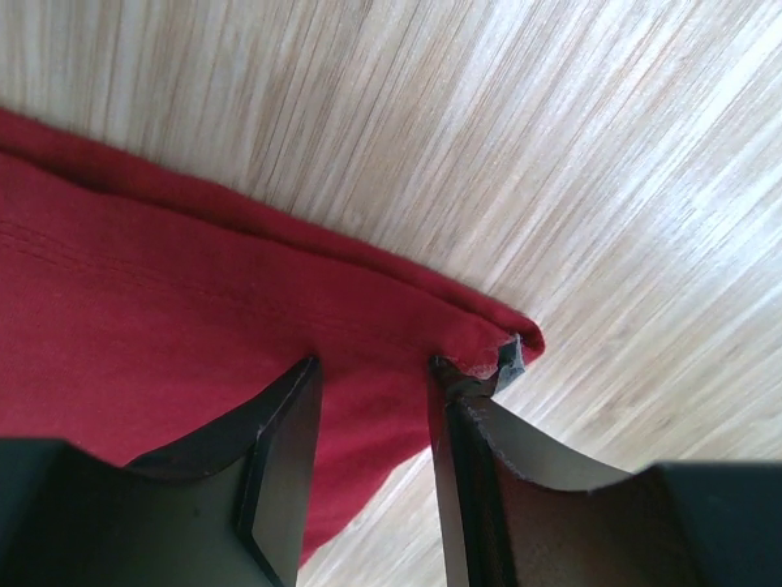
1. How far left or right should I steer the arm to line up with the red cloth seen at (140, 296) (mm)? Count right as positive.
-58
